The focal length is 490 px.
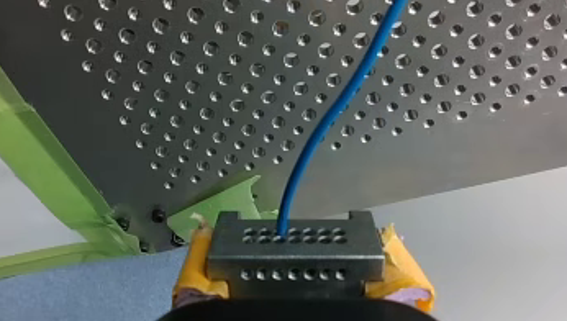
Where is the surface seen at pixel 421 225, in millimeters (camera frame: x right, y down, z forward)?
(121, 57, 430)

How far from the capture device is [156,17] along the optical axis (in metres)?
0.267

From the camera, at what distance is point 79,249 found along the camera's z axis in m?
0.411

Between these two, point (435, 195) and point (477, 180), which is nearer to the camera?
point (477, 180)

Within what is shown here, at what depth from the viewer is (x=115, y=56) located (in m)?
0.283

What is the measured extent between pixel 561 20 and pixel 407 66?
0.084 metres

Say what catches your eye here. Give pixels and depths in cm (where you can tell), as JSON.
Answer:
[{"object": "perforated metal table", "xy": [182, 90], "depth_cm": 30.0}, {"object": "thin blue cable", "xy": [330, 115]}]

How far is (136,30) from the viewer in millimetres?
272

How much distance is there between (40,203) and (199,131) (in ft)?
0.467

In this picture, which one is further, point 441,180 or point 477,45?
point 441,180

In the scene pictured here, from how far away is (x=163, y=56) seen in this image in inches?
11.14

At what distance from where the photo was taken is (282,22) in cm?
27.0

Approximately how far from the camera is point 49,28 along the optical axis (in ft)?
0.888

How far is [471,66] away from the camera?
11.45 inches

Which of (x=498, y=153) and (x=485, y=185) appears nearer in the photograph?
(x=498, y=153)

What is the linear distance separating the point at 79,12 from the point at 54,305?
304mm

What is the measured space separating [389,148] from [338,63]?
0.078m

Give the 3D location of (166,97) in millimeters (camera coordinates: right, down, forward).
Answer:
(-72, -39, 304)
